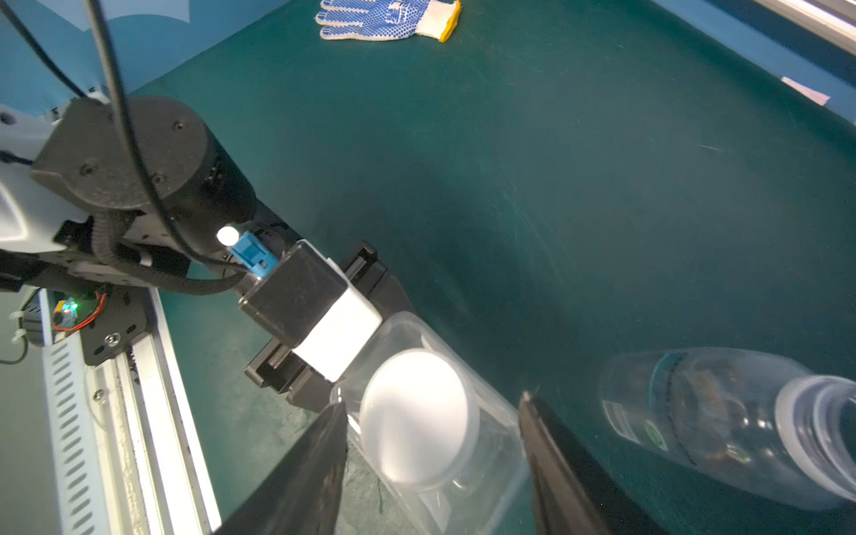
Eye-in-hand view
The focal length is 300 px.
Looking down the gripper's axis, the fingertips are behind the round bottle by 3.2 centimeters.
The TCP must translate sideways to align with the round bottle, by 14.0 centimeters right.
Right now, the white cap is 0.4 centimeters from the gripper tips.
